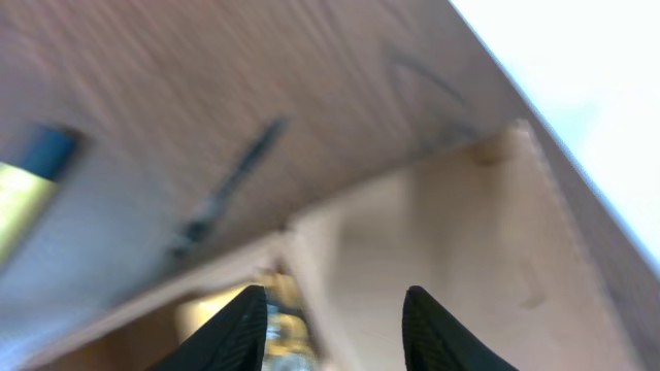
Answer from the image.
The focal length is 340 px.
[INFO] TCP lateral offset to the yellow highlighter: Left by 203 millimetres
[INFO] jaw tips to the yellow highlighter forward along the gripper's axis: 133 millimetres
